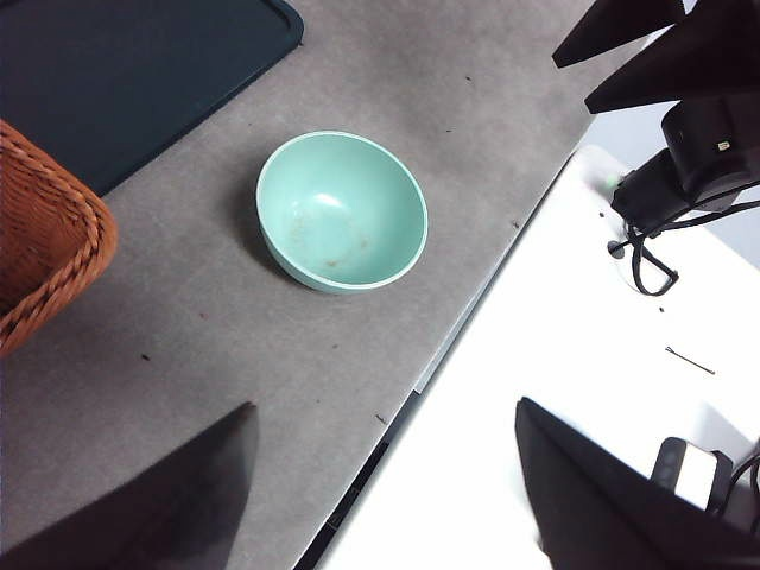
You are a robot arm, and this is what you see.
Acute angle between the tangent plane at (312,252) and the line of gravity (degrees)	84°
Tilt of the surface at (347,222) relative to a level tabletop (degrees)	22°
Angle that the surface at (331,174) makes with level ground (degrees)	62°
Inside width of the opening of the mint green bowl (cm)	11.4 cm
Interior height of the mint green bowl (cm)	5.1 cm
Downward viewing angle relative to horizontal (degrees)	61°
